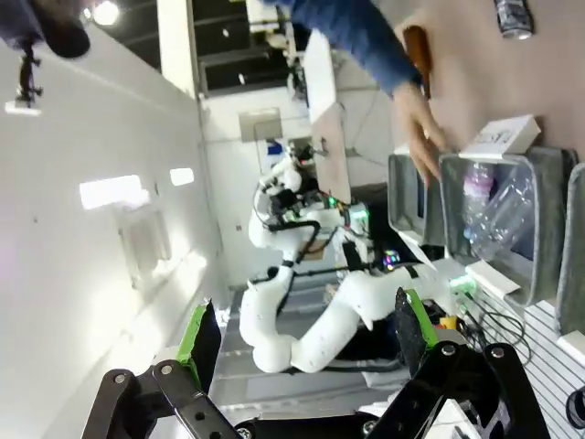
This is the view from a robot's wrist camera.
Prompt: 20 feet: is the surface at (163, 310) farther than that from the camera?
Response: No

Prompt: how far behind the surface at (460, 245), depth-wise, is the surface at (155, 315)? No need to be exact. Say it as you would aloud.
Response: Seven feet

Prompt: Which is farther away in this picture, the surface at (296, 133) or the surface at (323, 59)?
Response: The surface at (296, 133)

